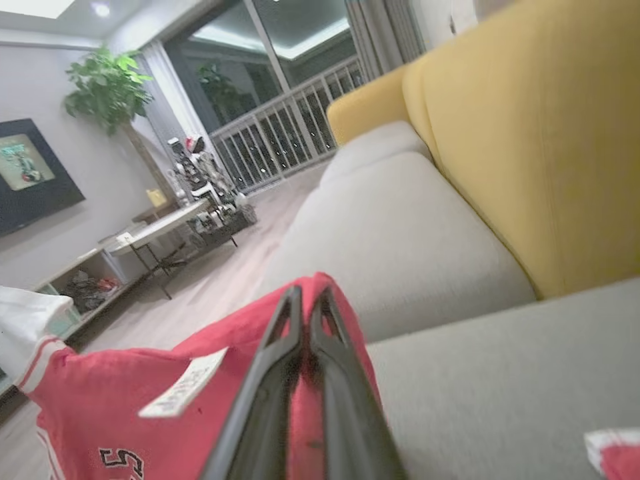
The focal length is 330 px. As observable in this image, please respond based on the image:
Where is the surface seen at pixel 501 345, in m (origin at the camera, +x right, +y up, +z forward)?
(0.185, -0.109, 0.336)

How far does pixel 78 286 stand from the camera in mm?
2326

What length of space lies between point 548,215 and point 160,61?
4.33 metres

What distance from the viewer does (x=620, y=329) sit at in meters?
0.30

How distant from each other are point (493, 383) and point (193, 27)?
14.797ft

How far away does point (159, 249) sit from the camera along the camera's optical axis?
10.041 ft

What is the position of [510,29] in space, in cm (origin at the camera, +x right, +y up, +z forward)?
(25.9, 28.6, 47.4)

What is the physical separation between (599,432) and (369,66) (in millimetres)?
3658

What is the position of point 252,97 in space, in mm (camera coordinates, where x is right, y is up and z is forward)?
(-794, 1655, 3924)

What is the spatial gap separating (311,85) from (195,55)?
142.5cm

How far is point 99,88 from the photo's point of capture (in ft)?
9.27

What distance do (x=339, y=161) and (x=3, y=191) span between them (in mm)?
2245

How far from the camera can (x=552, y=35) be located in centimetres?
39.1

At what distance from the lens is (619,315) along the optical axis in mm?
318

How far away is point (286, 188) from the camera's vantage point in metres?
3.99

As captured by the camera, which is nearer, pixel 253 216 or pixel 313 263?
pixel 313 263

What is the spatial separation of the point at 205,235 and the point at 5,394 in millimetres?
1773

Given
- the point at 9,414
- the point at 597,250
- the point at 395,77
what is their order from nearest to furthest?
the point at 597,250 → the point at 9,414 → the point at 395,77

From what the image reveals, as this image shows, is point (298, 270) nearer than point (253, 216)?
Yes

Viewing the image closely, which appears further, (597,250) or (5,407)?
(5,407)

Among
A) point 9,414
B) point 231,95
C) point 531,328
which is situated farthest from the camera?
point 231,95

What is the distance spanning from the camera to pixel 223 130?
4.05 m

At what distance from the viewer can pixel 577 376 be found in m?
0.27
